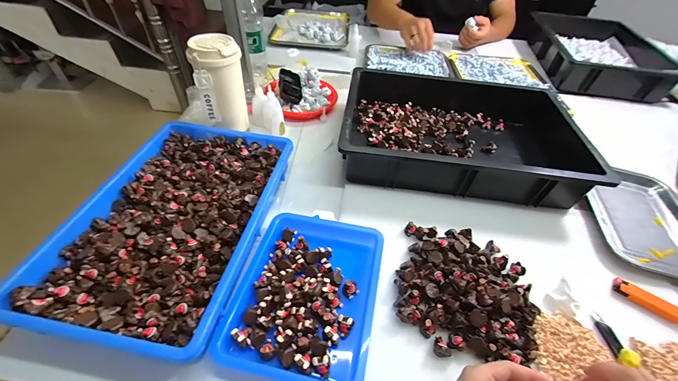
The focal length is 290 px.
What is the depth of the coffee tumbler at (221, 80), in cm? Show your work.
Edges: (211, 33), (221, 127)
Physical size ≈ 18.3 cm
Size in the image = √((221 - 211)² + (127 - 33)²) = 95 px
Depth = focal length · physical size / size in the image = 290 · 18.3 / 95 = 55.9 cm
